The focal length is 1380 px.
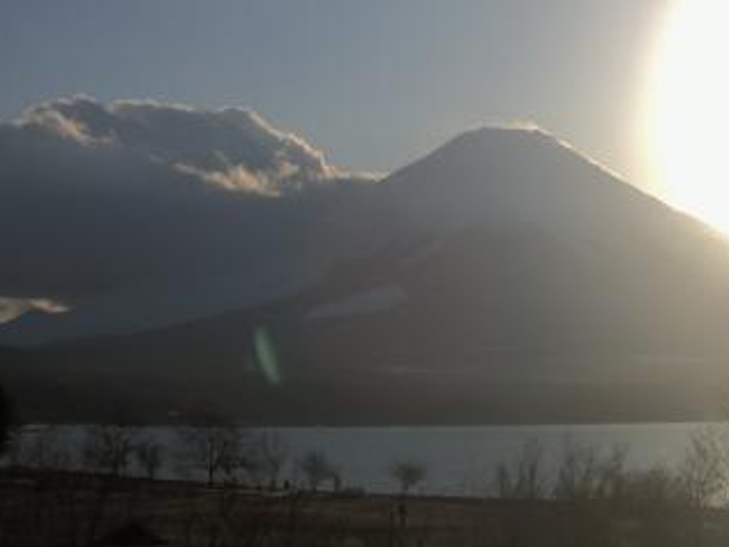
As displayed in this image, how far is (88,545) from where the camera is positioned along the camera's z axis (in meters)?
20.2

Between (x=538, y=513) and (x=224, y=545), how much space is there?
33.2ft

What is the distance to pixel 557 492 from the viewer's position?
32269 mm

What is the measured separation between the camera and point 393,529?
23460 millimetres

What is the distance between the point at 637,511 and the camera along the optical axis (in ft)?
94.7

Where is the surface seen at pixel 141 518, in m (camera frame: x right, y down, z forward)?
(-7.17, 7.95, 46.16)

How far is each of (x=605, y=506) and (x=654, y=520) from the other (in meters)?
1.37

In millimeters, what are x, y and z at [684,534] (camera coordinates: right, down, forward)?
(6535, 5356, 27992)

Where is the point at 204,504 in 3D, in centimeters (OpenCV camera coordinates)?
(-620, 902, 5525)

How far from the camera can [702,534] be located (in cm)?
2862

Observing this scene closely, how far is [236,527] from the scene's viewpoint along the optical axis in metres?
23.1

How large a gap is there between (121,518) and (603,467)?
58.0 feet

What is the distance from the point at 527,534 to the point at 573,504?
137 cm

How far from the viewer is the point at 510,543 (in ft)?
87.7

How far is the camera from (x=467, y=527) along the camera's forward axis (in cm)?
3687

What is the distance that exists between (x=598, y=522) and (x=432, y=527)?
15.8m

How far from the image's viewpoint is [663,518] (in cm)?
2779

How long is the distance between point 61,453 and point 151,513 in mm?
31195
